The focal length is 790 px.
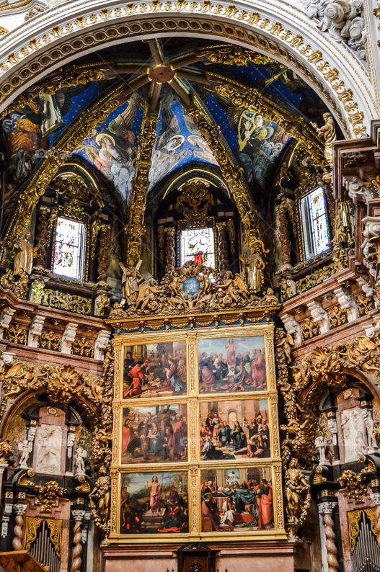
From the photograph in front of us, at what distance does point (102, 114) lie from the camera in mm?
21544

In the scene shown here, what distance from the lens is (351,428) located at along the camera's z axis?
19578 millimetres

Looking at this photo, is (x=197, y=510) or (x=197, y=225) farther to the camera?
(x=197, y=225)

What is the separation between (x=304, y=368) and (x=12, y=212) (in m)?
8.90

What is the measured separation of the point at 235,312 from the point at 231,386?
6.61ft

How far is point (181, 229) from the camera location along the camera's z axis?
24.6m

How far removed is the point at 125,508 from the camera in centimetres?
2037

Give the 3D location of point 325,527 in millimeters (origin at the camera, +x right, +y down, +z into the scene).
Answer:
(3192, 5716, 19170)

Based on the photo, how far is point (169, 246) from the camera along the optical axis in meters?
24.4

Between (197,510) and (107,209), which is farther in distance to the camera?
(107,209)

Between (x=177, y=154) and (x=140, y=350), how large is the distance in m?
6.40

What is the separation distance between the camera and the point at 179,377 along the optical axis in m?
21.6

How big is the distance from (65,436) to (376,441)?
8102mm

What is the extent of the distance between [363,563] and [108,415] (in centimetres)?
737

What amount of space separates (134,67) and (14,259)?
6.10m

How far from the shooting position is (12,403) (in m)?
20.3

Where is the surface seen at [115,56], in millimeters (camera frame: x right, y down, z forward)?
(-1916, -5937, 20163)

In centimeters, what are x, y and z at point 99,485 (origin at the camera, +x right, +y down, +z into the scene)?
(-237, 521, 2071)

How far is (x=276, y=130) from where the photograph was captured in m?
22.3

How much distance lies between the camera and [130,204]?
23.8 metres
